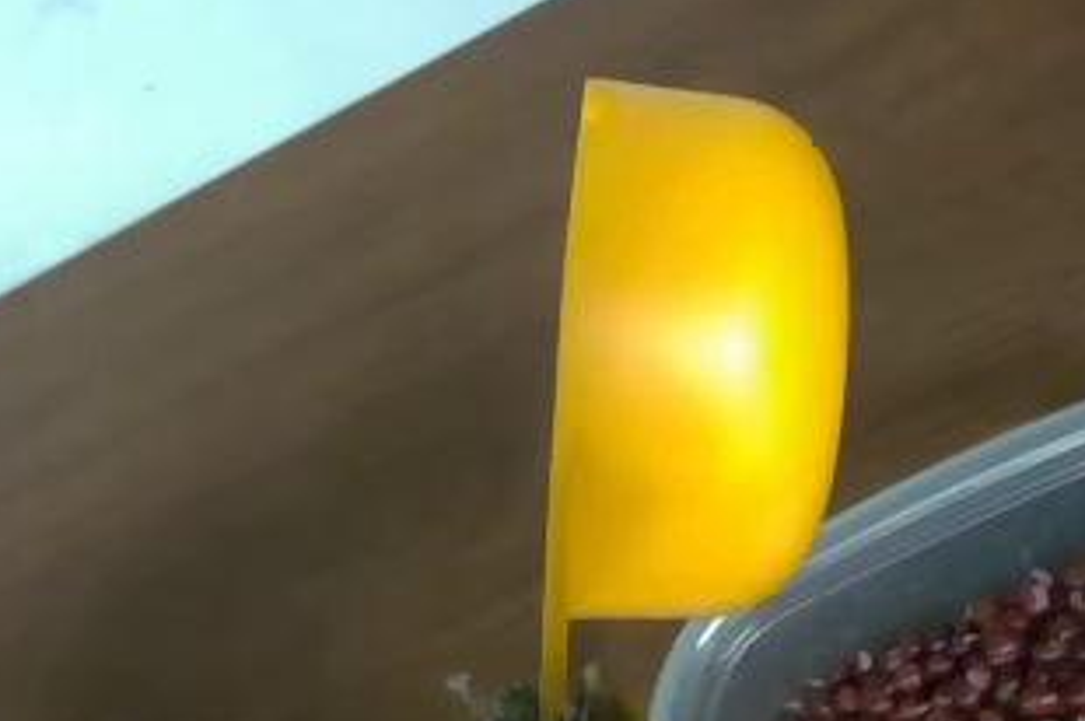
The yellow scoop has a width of three centimetres.
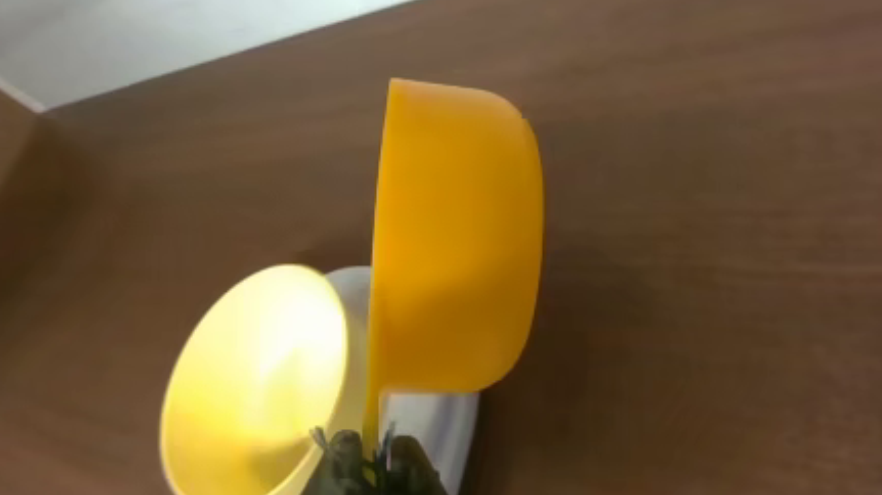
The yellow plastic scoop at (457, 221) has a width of three centimetres.
